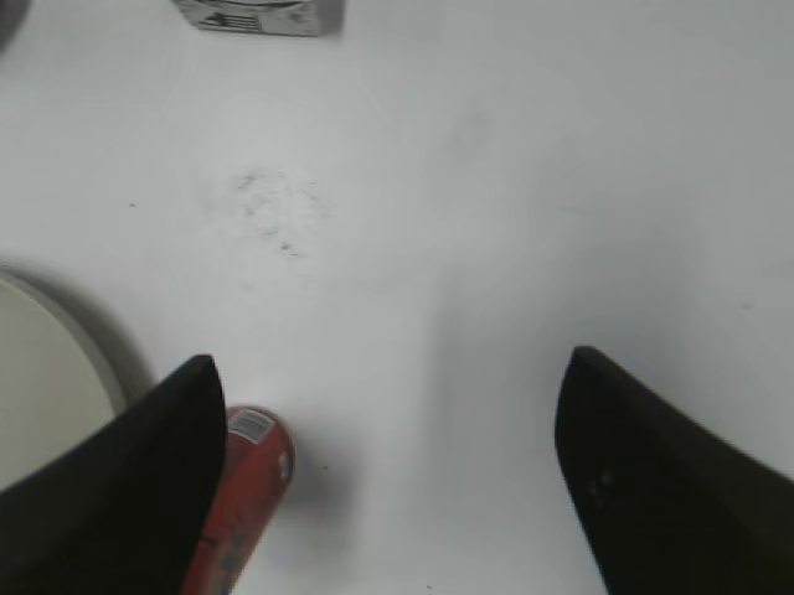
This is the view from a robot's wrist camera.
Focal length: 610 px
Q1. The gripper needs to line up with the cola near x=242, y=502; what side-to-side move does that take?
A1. 62 mm left

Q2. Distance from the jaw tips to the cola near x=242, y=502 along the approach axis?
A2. 95 mm

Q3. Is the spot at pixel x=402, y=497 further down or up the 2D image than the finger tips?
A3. down

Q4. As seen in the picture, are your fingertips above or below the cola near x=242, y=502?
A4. above

